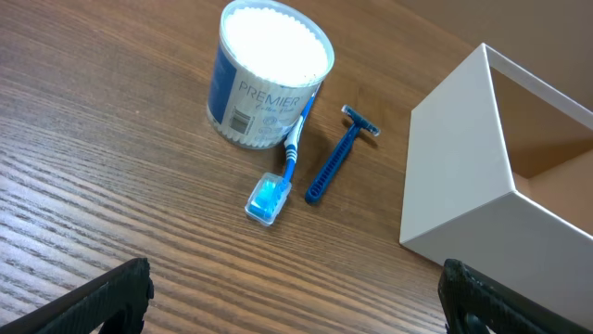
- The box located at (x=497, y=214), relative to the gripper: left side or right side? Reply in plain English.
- From the hand's current position, the box located at (x=497, y=214) is to the right.
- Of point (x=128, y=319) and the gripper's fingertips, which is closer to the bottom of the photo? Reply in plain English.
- Point (x=128, y=319) is nearer the bottom of the photo than the gripper's fingertips.
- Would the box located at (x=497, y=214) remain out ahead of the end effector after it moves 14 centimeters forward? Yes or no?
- No.
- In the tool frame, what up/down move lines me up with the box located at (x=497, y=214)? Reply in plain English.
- The up/down move of the end effector in its own frame that lines it up with the box located at (x=497, y=214) is 3.8 centimeters down.
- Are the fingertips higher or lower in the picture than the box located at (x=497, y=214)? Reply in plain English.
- In the picture, the fingertips appear lower than the box located at (x=497, y=214).
